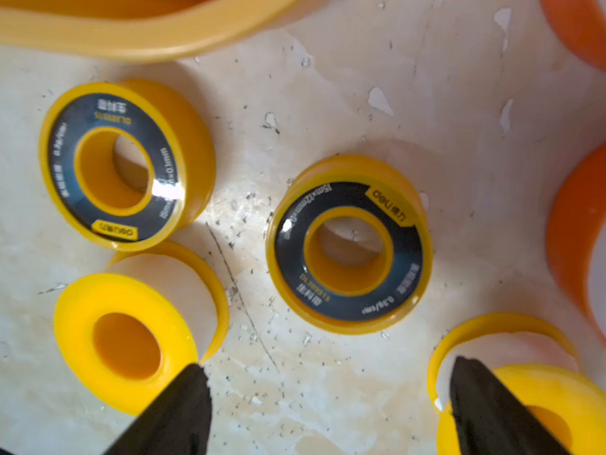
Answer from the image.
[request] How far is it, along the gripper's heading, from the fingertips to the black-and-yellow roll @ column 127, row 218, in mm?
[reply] 41 mm
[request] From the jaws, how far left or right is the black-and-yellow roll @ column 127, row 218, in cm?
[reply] Left 7 cm
